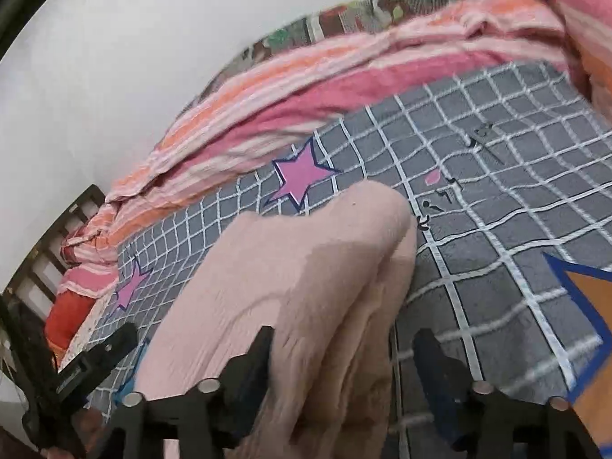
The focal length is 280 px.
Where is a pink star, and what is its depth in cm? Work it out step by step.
Position in the image: (299, 171)
Endpoints: (267, 203), (315, 159)
Size in pixels = sqrt((315 - 267)^2 + (203 - 159)^2) = 65 px
True size: about 9.5 cm
Distance = focal length * true size / size in pixels = 280 * 9.5 / 65 = 40.9 cm
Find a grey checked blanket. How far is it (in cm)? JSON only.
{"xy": [509, 171], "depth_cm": 22.6}
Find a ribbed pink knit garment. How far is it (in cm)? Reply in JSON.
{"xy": [329, 391], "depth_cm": 10.3}
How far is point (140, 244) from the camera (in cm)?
51.5
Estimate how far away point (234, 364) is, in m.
0.086
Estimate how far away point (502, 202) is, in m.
0.198
